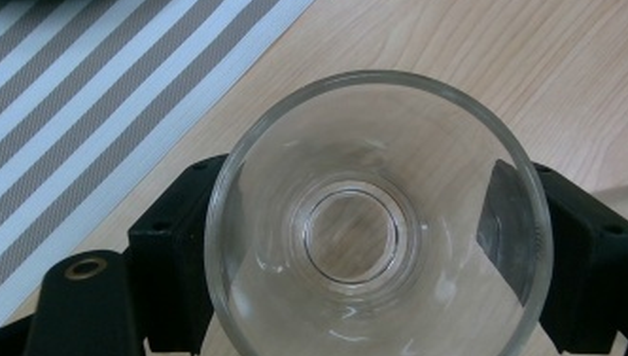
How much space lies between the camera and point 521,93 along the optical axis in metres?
0.204

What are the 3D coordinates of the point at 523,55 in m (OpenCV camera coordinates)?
(0.108, -0.063, 0.206)

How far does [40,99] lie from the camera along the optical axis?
22.1 cm

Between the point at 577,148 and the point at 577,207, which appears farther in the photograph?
the point at 577,148

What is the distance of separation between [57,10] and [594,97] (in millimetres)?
288

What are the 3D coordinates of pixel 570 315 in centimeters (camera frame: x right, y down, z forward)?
(4.7, 2.5, 7.4)

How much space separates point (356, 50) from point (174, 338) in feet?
0.566

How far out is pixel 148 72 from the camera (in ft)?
0.717

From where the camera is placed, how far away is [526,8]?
0.685 ft

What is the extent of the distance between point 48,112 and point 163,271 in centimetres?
19.3

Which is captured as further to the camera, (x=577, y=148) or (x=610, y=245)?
(x=577, y=148)

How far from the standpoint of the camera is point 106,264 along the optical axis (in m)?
0.069

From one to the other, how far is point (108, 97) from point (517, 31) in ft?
0.711

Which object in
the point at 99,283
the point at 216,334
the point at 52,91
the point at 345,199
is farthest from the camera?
the point at 52,91

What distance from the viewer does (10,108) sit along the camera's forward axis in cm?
22.1

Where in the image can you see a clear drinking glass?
(371, 235)

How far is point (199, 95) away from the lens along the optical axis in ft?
0.705

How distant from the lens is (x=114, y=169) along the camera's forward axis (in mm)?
213
